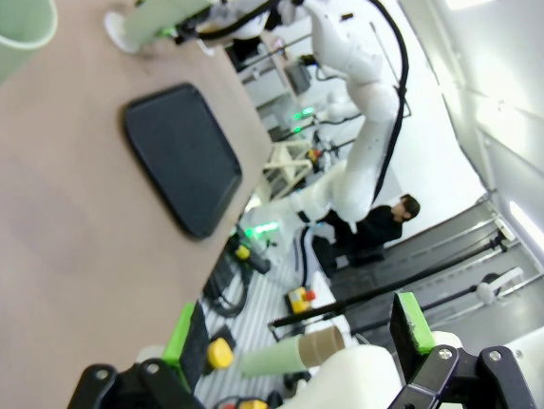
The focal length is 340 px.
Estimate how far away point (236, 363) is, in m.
0.772
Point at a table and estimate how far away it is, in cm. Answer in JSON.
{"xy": [50, 238], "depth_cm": 30.9}
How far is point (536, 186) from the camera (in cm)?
277.8
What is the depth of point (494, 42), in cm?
245.5
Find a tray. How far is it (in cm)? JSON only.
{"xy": [182, 157], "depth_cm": 63.0}
